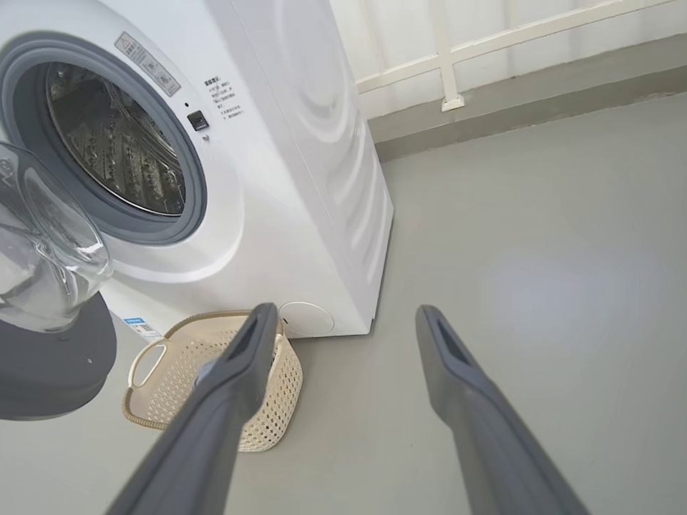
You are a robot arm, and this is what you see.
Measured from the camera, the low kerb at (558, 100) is 39 inches away.
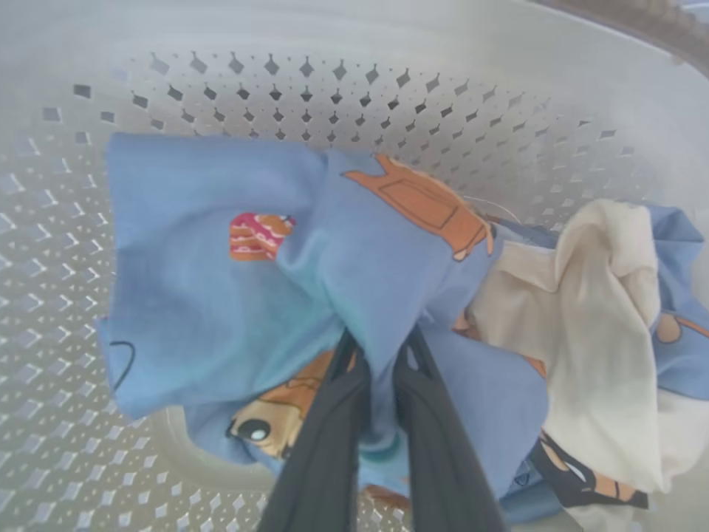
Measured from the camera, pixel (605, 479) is 5 inches away.
